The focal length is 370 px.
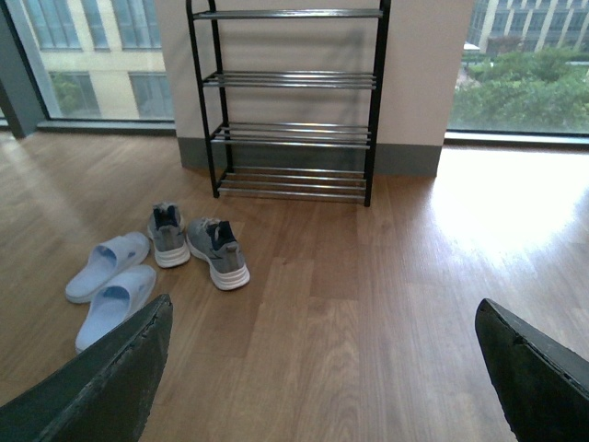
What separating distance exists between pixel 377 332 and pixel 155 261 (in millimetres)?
554

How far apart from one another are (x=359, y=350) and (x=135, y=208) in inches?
32.23

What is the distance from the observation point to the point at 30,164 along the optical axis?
1422 millimetres

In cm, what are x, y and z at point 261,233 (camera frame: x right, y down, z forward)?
(-9.1, 2.2, 102.2)

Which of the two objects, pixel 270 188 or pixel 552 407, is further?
pixel 270 188

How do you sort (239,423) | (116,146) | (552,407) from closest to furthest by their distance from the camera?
(552,407) < (239,423) < (116,146)

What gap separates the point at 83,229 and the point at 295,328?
70.4cm

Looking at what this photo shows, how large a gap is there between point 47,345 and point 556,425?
85.7 centimetres

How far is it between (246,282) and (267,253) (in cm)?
13.2

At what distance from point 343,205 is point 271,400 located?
67.9 centimetres

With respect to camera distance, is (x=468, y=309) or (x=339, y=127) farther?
(x=339, y=127)

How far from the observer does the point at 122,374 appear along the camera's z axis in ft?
0.245

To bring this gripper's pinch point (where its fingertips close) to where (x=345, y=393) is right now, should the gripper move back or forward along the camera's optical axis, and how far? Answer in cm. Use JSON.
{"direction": "forward", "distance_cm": 52.4}

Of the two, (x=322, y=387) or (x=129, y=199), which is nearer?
(x=322, y=387)

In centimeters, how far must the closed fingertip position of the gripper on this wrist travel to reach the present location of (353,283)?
77.0

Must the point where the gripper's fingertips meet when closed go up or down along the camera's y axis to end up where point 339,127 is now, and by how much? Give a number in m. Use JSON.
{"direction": "up", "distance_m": 0.348}

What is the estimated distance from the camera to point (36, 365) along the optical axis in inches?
26.53

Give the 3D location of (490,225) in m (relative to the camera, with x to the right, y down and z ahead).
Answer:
(0.571, -0.001, 1.066)

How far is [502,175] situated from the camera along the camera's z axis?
134.9 cm

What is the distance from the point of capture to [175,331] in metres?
0.735

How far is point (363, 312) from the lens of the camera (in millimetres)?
775

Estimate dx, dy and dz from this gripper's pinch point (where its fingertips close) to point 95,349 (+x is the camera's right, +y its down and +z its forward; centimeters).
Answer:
(-4.8, 0.3, -2.7)

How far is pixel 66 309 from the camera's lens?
2.588ft

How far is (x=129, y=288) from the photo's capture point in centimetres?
79.2

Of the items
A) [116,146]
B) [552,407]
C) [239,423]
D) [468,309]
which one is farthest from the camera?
[116,146]

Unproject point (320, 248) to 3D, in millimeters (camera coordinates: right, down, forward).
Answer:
(69, 59, 965)

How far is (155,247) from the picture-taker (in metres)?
0.882
